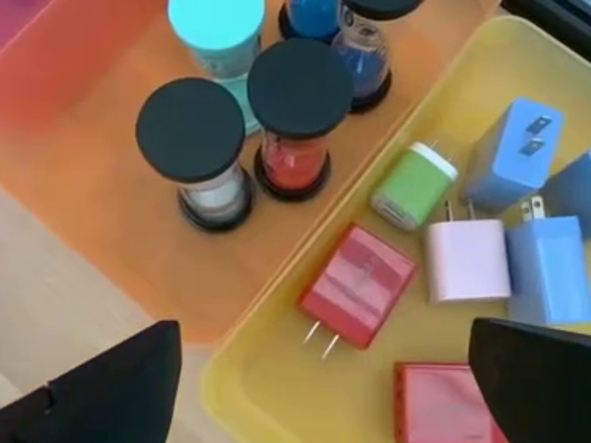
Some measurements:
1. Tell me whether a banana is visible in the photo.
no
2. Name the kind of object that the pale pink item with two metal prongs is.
a plug-in charger
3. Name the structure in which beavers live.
a lodge
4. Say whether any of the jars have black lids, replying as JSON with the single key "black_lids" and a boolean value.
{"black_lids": true}
5. Say the move that gets the fingers lined up with the orange tray @ (16,107). Reply in plain English.
6 inches left and 1 inch up to line up with the orange tray @ (16,107).
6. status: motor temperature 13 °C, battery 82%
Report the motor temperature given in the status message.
13 °C
